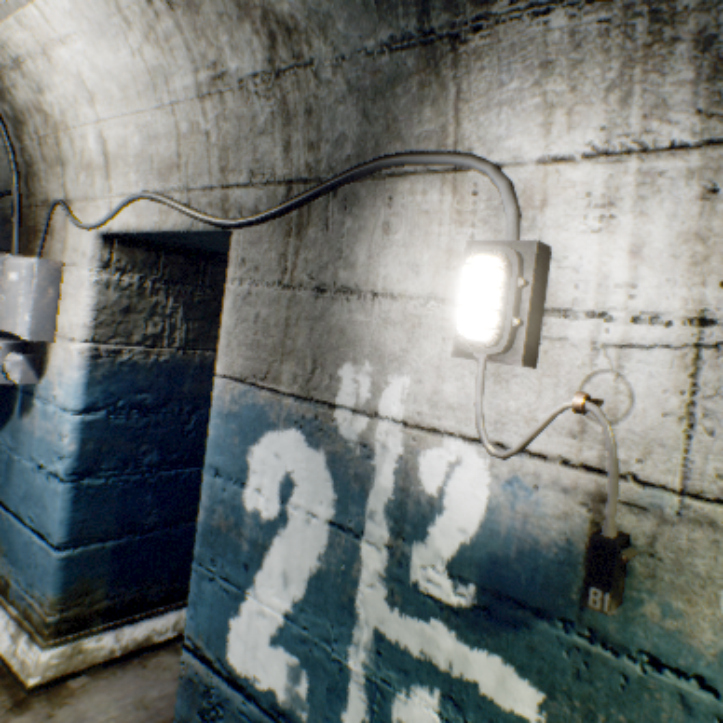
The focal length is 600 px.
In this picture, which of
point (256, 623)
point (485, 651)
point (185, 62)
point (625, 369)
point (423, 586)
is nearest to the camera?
point (625, 369)

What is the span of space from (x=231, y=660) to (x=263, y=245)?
138 centimetres

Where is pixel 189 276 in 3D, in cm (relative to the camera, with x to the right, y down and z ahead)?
(-91, -46, 325)

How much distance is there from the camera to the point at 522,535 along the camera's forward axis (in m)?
1.34

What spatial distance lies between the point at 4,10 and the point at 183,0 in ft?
3.56

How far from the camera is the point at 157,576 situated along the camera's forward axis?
336 cm

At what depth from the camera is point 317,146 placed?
1798mm

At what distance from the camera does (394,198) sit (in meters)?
1.62

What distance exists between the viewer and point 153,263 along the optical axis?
309 cm

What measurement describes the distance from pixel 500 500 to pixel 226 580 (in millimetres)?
1110

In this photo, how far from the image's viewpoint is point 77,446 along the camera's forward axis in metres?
2.95

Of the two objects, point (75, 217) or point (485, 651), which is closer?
point (485, 651)

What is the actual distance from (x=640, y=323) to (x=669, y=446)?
0.82 ft

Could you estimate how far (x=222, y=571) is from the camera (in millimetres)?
2081

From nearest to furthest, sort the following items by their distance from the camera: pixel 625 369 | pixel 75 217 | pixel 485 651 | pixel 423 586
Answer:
pixel 625 369 < pixel 485 651 < pixel 423 586 < pixel 75 217

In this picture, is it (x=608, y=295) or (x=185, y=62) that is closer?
(x=608, y=295)

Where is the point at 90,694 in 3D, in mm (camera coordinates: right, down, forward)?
(-1238, 1528, 2892)

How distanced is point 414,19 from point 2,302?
8.55 feet

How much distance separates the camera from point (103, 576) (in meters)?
3.14

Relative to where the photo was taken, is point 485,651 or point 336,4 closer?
point 485,651

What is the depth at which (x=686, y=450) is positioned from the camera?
1.12 meters

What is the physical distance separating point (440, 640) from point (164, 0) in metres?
2.13

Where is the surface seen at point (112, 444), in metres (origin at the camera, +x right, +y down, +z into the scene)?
(-1.23, 0.41, 3.07)
